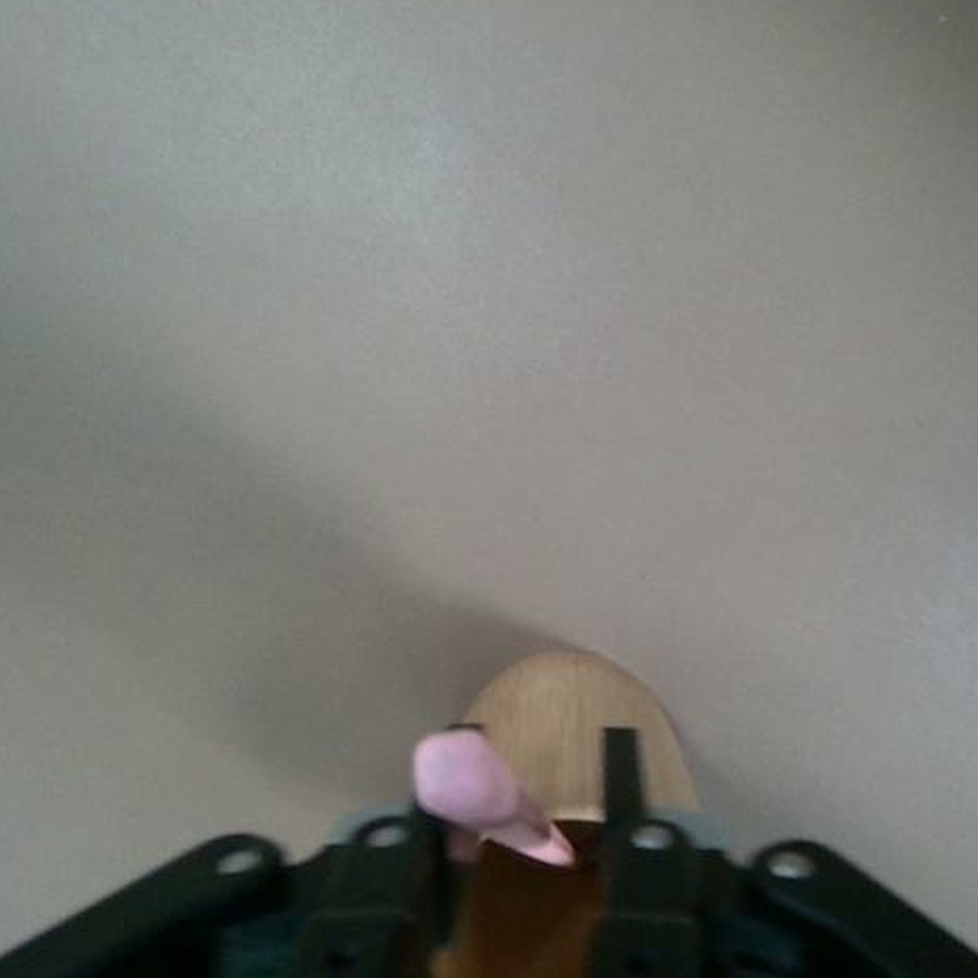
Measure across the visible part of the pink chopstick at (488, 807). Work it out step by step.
Physical size: about 1.2 cm
Endpoints: (460, 830), (520, 783)
Size in the image = sqrt((520 - 460)^2 + (830 - 783)^2) = 76 px
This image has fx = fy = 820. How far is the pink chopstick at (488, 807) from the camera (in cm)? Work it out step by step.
Distance = focal length * physical size / size in the image = 820 * 1.2 / 76 = 12.9 cm
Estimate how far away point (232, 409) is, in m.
0.279
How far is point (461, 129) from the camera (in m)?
0.276
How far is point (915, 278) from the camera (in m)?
0.284
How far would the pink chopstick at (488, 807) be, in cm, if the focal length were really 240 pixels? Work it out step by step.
Distance = focal length * physical size / size in the image = 240 * 1.2 / 76 = 3.8 cm
